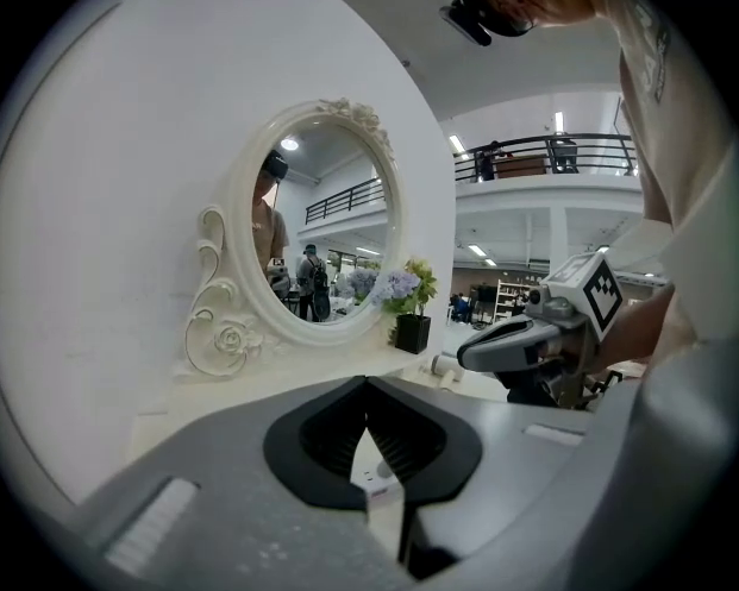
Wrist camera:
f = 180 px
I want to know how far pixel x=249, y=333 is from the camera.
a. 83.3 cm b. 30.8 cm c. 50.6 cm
b
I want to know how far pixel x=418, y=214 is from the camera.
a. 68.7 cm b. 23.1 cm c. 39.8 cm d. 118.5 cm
a
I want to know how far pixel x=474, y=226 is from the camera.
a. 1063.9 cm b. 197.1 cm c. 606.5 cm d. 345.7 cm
d
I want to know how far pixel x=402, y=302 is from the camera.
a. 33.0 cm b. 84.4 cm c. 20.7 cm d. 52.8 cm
d
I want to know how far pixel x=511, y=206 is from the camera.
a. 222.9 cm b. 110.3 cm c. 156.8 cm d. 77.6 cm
a
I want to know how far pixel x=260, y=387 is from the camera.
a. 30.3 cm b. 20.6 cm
a
